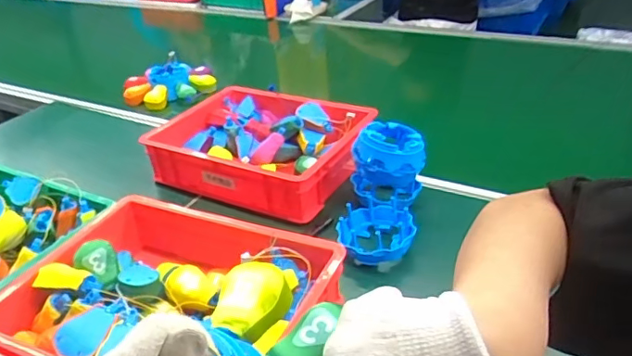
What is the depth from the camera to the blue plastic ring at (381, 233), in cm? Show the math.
Edge pixels: (336, 231), (416, 231)
True size across the line of sight ~ 11.1 cm
Size in pixels = 416 - 336 = 80 px
Focal length ~ 520 px
Distance = focal length * true size / size in pixels = 520 * 11.1 / 80 = 72.2 cm
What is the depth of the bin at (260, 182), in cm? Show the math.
Edge pixels: (142, 134), (353, 171)
True size across the line of sight ~ 38.3 cm
Size in pixels = sqrt((353 - 142)**2 + (171 - 134)**2) = 214 px
Distance = focal length * true size / size in pixels = 520 * 38.3 / 214 = 93.1 cm
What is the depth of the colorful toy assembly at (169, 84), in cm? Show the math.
Edge pixels: (126, 104), (206, 66)
True size across the line of sight ~ 22.5 cm
Size in pixels = sqrt((206 - 126)**2 + (104 - 66)**2) = 89 px
Distance = focal length * true size / size in pixels = 520 * 22.5 / 89 = 131.5 cm
